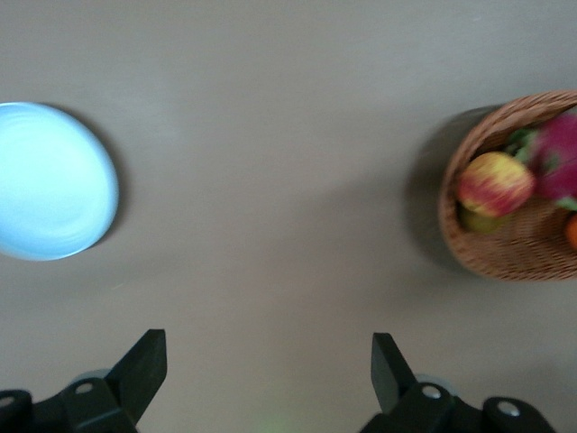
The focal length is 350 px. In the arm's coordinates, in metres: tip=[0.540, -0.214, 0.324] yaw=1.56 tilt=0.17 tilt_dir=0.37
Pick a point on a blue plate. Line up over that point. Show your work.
Blue plate: at (59, 182)
Spot straight below the gripper: (267, 206)
Offset right in the image ≈ -0.272 m
Offset up in the image ≈ 0.043 m
Image right, in the arm's axes = (cos(yaw), sin(yaw)) = (cos(1.56), sin(1.56)) = (0.011, 1.000)
Image up, in the arm's axes = (-sin(yaw), cos(yaw)) = (-1.000, 0.011)
Move = offset right · image right + offset up · image up = -0.272 · (0.011, 1.000) + 0.043 · (-1.000, 0.011) = (-0.046, -0.272) m
Goal = tip + move = (0.540, -0.214) + (-0.046, -0.272) = (0.494, -0.486) m
Length of the move = √((-0.046)² + (-0.272)²) = 0.276 m
Lined up to begin with (within 0.02 m)? 0.276 ≥ 0.02, so no
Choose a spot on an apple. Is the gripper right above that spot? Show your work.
Apple: at (496, 184)
Spot straight below the gripper: (267, 206)
Offset right in the image ≈ 0.250 m
Offset up in the image ≈ 0.040 m
Image right, in the arm's axes = (cos(yaw), sin(yaw)) = (cos(1.56), sin(1.56)) = (0.011, 1.000)
Image up, in the arm's axes = (-sin(yaw), cos(yaw)) = (-1.000, 0.011)
Move = offset right · image right + offset up · image up = 0.250 · (0.011, 1.000) + 0.040 · (-1.000, 0.011) = (-0.037, 0.250) m
Goal = tip + move = (0.540, -0.214) + (-0.037, 0.250) = (0.503, 0.036) m
Length of the move = √((-0.037)² + 0.250²) = 0.253 m
Lined up (within 0.02 m)? 0.253 ≥ 0.02, so no
